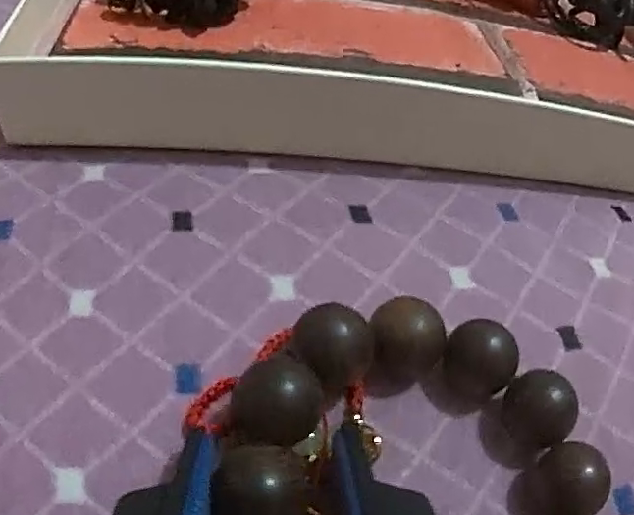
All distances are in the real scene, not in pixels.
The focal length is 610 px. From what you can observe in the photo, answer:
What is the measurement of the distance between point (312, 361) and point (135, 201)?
7.8 cm

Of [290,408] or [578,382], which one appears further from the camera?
[578,382]

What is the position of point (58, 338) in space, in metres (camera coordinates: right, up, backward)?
(-0.064, -0.020, -0.140)

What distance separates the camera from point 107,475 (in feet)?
0.395

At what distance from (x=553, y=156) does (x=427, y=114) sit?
0.052 meters

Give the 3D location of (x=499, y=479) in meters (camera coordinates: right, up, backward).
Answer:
(0.045, -0.053, -0.134)

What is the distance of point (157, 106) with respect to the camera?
177mm

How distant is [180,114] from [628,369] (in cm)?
15.6

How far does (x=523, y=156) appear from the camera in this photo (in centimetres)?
20.1

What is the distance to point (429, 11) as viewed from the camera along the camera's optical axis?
29.4 centimetres

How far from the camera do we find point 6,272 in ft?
0.493

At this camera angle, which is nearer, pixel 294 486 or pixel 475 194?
pixel 294 486

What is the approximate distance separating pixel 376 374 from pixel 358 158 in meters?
0.081

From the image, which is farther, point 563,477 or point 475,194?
point 475,194

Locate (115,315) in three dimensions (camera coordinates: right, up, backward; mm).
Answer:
(-51, -15, -148)

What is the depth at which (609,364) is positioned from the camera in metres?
0.160

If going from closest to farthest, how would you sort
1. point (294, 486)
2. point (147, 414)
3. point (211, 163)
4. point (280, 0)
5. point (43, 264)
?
point (294, 486)
point (147, 414)
point (43, 264)
point (211, 163)
point (280, 0)

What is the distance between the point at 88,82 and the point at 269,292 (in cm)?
8.4

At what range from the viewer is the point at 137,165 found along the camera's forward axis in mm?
185

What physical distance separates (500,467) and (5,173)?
16.9 cm

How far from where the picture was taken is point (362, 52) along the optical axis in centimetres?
25.1

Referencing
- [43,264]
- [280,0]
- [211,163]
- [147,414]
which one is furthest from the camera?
[280,0]

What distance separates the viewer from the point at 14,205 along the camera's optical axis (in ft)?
0.546
